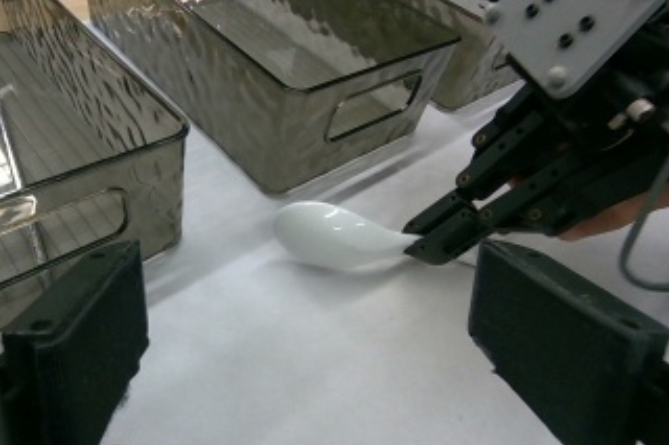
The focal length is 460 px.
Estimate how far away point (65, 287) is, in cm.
7.9
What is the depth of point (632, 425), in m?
0.06
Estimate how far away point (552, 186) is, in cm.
19.5
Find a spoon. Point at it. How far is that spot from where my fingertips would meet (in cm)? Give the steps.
Where the fingertips would meet: pixel (312, 264), depth: about 11.4 cm
Spoon: pixel (331, 239), depth: about 23.4 cm
Forward = object depth - fingertip depth = 23.4 - 11.4 = 12.0 cm
Right of the fingertips: about 2.0 cm
Down from the fingertips: about -0.5 cm
Distance = sqrt(forward^2 + right^2 + down^2) = sqrt(12.0^2 + 2.0^2 + (-0.5)^2) = 12.2 cm
